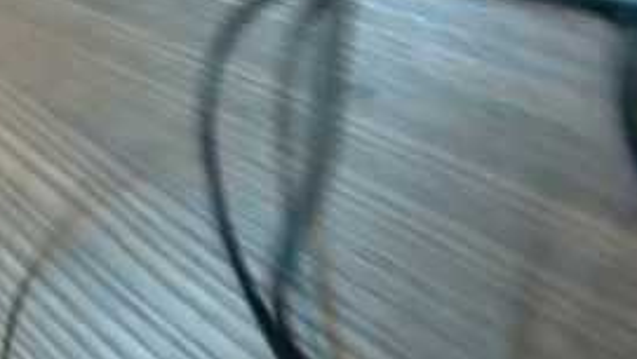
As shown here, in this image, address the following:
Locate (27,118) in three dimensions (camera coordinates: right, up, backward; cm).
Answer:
(-10.1, 2.1, -25.2)

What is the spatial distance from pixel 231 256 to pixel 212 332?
0.022 meters

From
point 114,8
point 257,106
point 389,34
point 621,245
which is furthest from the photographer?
point 114,8

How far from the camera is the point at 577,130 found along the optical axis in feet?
0.503

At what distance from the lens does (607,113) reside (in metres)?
0.150

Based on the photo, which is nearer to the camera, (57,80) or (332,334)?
(332,334)

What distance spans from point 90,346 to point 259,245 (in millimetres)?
77

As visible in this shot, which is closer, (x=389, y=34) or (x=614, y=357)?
(x=614, y=357)

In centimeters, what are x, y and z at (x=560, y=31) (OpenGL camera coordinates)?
(4.5, 2.8, -15.4)

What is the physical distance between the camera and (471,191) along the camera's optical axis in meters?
0.165

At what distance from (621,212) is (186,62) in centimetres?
11.4

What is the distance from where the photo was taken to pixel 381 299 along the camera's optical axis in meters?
0.177

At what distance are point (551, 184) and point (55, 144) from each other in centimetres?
15.7

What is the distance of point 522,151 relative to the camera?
15.9 cm

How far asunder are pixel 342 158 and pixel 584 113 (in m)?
0.053

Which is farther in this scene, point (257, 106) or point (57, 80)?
point (57, 80)

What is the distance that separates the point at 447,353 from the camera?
0.169 meters

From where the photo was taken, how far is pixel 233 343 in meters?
0.201

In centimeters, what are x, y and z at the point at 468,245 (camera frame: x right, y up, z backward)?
(3.0, -1.3, -16.6)

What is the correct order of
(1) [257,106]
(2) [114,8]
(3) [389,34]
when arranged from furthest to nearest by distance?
(2) [114,8]
(1) [257,106]
(3) [389,34]

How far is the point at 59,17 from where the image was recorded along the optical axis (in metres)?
0.240

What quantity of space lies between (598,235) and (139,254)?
12.5cm

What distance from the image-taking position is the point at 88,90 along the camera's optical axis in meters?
0.232
